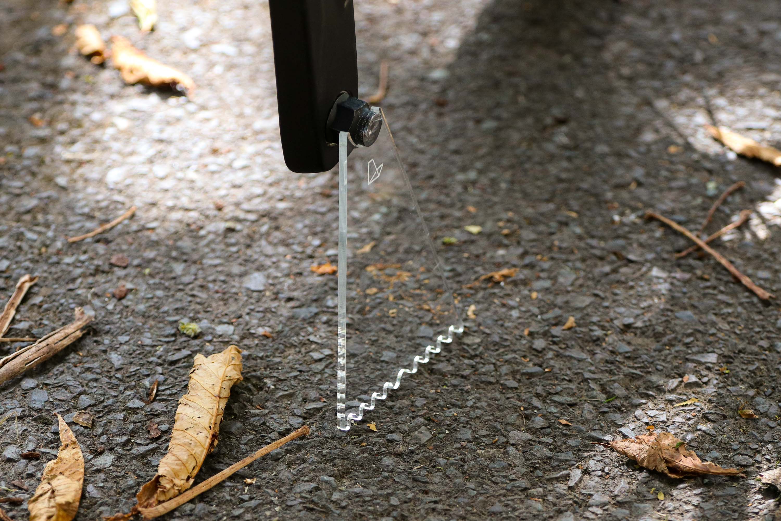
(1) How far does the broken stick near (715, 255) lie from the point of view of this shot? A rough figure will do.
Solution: Roughly 52 centimeters.
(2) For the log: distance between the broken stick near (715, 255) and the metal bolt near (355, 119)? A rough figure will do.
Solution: Roughly 21 centimeters.
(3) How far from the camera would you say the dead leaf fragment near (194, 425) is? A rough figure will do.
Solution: Roughly 41 centimeters.
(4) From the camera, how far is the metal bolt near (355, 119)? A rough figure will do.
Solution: Roughly 41 centimeters.
